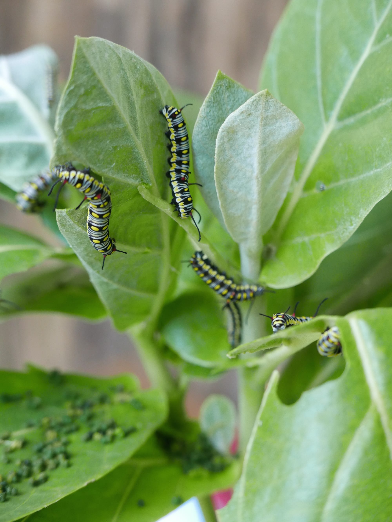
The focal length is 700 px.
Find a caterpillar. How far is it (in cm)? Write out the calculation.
Location: (179, 163)
Edges: (172, 107), (199, 239)
Apparent size = sqrt((199 - 172)**2 + (239 - 107)**2) = 135 px
True size ~ 4.4 cm
Depth = focal length * true size / apparent size = 700 * 4.4 / 135 = 22.8 cm
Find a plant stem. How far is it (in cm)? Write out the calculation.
Location: (249, 333)
Edges: (242, 454), (250, 250)
Apparent size = sqrt((250 - 242)**2 + (454 - 250)**2) = 204 px
True size ~ 8.1 cm
Depth = focal length * true size / apparent size = 700 * 8.1 / 204 = 27.8 cm
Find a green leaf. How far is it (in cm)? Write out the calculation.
Location: (124, 163)
Edges: (102, 39), (137, 321)
Apparent size = sqrt((137 - 102)**2 + (321 - 39)**2) = 284 px
True size ~ 8.7 cm
Depth = focal length * true size / apparent size = 700 * 8.7 / 284 = 21.4 cm
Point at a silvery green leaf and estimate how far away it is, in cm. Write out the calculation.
Location: (256, 166)
Edges: (245, 247), (267, 91)
Apparent size = sqrt((267 - 245)**2 + (247 - 91)**2) = 158 px
True size ~ 5.0 cm
Depth = focal length * true size / apparent size = 700 * 5.0 / 158 = 22.2 cm
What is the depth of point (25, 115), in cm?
29.3
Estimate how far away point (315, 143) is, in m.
0.258
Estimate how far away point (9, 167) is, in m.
0.289
